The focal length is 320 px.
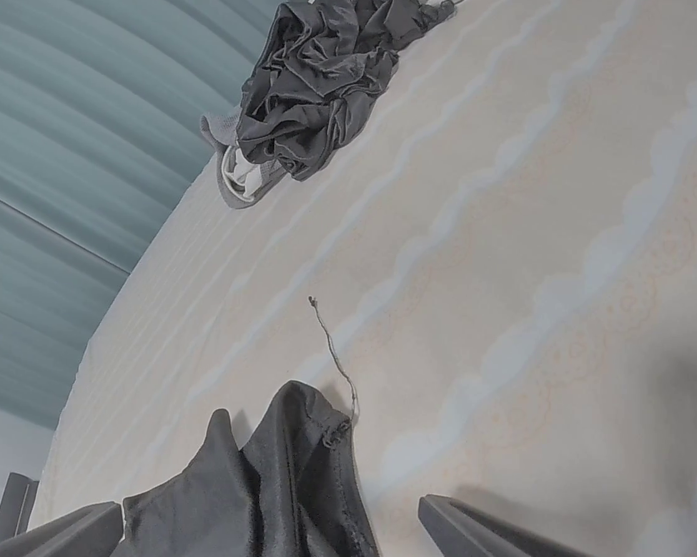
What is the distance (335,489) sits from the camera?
121 millimetres

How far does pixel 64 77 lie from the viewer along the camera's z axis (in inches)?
37.91

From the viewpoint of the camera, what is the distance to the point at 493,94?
8.35 inches

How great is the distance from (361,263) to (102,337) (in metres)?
1.165

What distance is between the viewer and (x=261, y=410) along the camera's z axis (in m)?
0.183

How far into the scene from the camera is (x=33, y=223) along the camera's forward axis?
113.6 centimetres

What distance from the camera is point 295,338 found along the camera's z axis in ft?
0.666

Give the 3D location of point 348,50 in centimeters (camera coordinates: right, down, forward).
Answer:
(1.2, -26.0, 34.8)

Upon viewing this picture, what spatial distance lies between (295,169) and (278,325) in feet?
0.610

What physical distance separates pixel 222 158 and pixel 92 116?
1.281 m

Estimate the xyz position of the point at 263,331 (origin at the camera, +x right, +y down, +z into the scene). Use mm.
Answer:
(-62, 38, 232)

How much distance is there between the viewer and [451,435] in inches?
4.37

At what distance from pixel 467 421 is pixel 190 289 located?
1.323ft

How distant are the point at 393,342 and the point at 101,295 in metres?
1.895

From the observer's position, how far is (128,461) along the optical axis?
0.263m

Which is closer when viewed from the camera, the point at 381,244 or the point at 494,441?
the point at 494,441

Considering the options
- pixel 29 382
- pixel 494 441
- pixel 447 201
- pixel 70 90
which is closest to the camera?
pixel 494 441

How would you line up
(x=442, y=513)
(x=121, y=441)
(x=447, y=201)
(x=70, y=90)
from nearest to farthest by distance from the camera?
(x=442, y=513) → (x=447, y=201) → (x=121, y=441) → (x=70, y=90)

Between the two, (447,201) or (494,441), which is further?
(447,201)

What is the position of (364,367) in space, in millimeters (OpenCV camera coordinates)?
(9, 42, 156)

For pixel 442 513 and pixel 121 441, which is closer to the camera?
pixel 442 513

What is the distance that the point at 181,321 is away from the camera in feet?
1.222

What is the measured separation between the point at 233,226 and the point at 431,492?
1.332 ft
